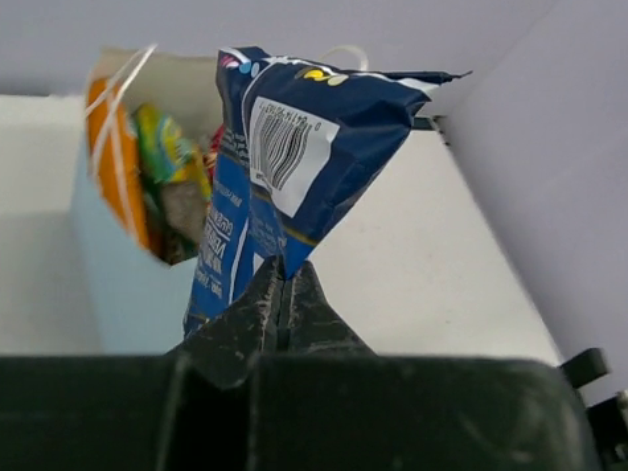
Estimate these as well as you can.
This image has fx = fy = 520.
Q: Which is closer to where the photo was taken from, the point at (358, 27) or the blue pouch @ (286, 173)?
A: the blue pouch @ (286, 173)
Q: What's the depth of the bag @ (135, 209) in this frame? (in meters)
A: 0.363 metres
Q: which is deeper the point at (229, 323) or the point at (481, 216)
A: the point at (481, 216)
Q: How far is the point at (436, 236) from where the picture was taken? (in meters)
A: 0.856 metres
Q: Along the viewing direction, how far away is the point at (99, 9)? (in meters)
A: 0.581 metres
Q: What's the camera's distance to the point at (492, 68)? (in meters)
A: 0.943 metres
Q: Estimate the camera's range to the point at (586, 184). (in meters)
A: 0.830 metres
